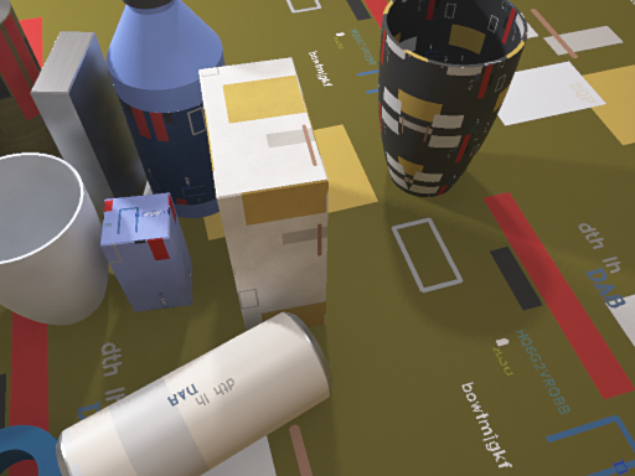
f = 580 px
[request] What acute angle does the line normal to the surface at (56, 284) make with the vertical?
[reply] 86°
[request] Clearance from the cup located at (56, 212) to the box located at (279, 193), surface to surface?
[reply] 7.1 centimeters
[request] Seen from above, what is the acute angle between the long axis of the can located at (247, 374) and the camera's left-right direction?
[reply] 32°
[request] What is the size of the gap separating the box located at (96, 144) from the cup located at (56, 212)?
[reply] 1.0 centimeters
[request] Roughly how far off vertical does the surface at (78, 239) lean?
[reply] 1°
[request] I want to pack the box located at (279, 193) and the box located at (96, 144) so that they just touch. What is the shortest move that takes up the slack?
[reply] 6.8 centimeters
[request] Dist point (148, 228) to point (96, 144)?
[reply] 6.6 centimeters
